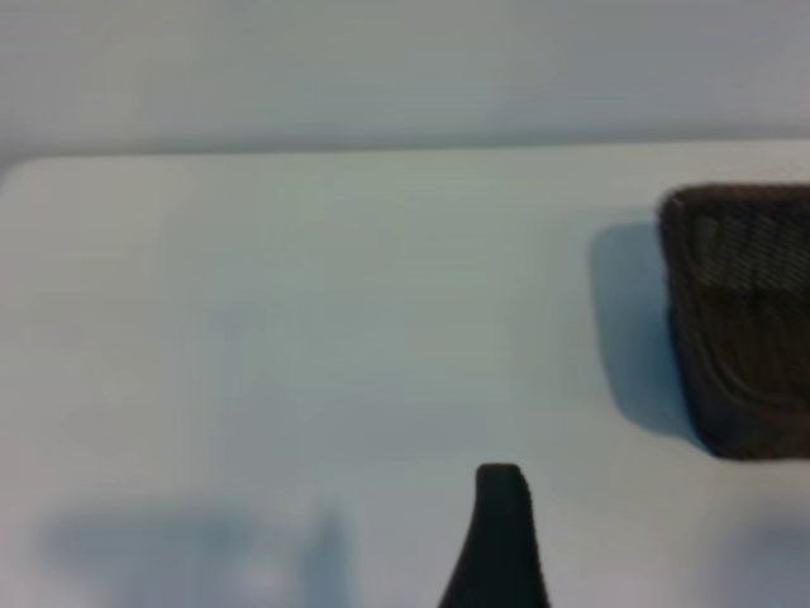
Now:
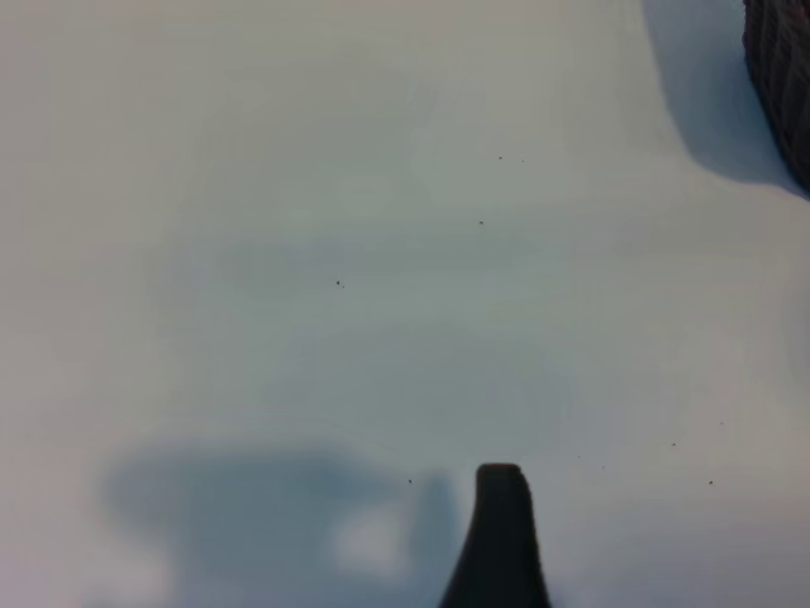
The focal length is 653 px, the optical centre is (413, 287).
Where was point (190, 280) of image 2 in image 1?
[213, 484]
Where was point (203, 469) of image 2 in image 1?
out of view
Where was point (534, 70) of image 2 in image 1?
[497, 315]
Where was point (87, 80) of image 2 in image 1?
[143, 296]
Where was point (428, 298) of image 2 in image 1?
[400, 514]
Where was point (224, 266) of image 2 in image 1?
[241, 473]
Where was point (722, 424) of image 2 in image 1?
out of view
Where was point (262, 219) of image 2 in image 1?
[274, 433]
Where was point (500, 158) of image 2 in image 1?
[465, 393]
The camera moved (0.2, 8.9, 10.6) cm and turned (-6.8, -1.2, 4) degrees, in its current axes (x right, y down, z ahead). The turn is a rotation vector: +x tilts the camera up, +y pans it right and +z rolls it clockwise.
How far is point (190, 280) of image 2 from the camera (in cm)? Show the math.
Match in image 1: (213, 484)
Lens distortion: small
Corrected for the turn = (213, 484) rotated by (6.8, 1.2, -4) degrees = (244, 414)
Parallax in y = 414 - 280 = 134 px
Pixels from centre = 414 - 287 = 127 px
Depth = (focal length * move down - pixels from centre * move ahead) / parallax = (653 * 8.9 - 127 * 10.6) / 134 = (5811.7 - 1346.2) / 134 = 4465.5 / 134 = 33.3 cm
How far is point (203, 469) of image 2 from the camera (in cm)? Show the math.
Match in image 1: out of view, so can't triangulate
Estimated depth: about 29.2 cm
